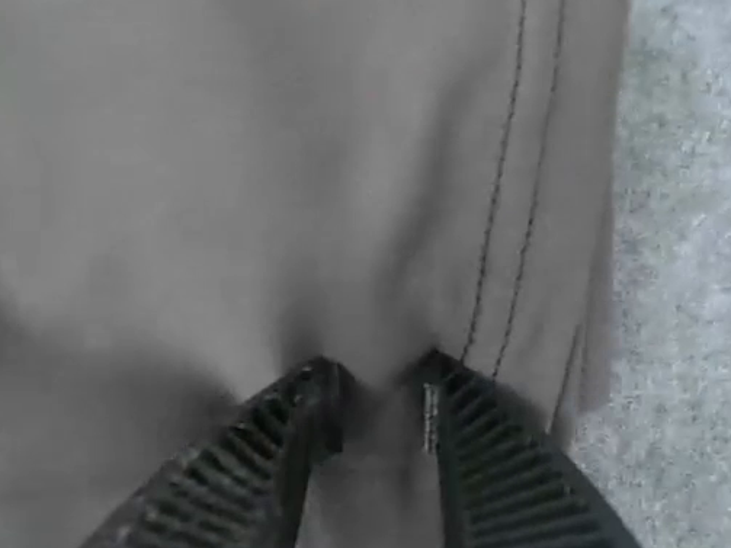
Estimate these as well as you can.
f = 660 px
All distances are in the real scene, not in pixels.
Query: How far apart, point to point, are the spot at <162, 470> and the spot at <496, 64>? A rough figure will do.
Result: About 10 centimetres.
Query: How far is the spot at <685, 247> from me, looking through this camera? A rough figure will do.
Result: Roughly 16 centimetres.
Query: What is the distance between the spot at <685, 247> and the spot at <375, 198>, measured point to point? A rough figure will do.
Result: ~8 centimetres
Query: What depth does the camera see the spot at <459, 394> at? A rough figure will do.
Result: Around 12 centimetres.
Query: What's the straight distance from the spot at <182, 131> over to the spot at <320, 192>? A rough figure will do.
Result: Roughly 3 centimetres.
